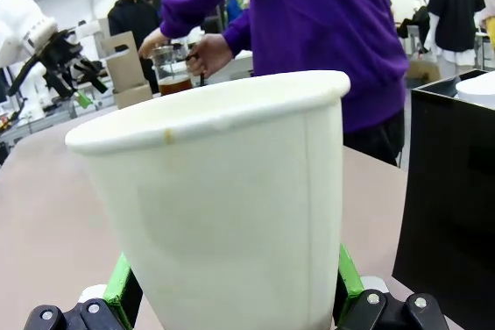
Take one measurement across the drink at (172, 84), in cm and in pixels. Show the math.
Actual size: about 7.9 cm
Opposite edges: (160, 88), (190, 79)
Apparent size = sqrt((190 - 160)^2 + (88 - 79)^2) = 31 px
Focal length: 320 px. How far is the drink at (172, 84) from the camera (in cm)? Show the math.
Distance = focal length * actual size / apparent size = 320 * 7.9 / 31 = 81.5 cm
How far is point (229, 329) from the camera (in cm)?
8.7
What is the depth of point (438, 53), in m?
2.031
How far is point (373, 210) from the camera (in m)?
0.290
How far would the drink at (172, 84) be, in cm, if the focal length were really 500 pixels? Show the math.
Distance = focal length * actual size / apparent size = 500 * 7.9 / 31 = 127.4 cm
